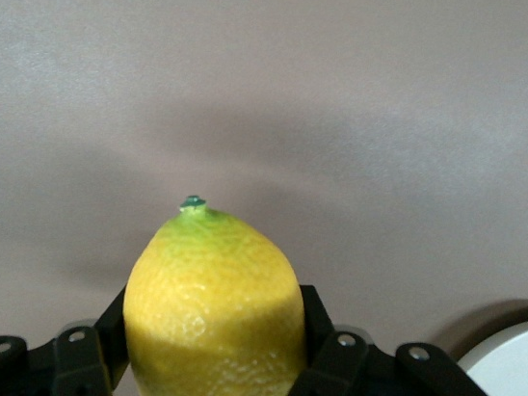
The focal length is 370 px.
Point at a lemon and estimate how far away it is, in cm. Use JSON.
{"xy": [215, 306], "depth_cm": 10.3}
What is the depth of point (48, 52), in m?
0.203
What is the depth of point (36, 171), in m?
0.213
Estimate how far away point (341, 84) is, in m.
0.230
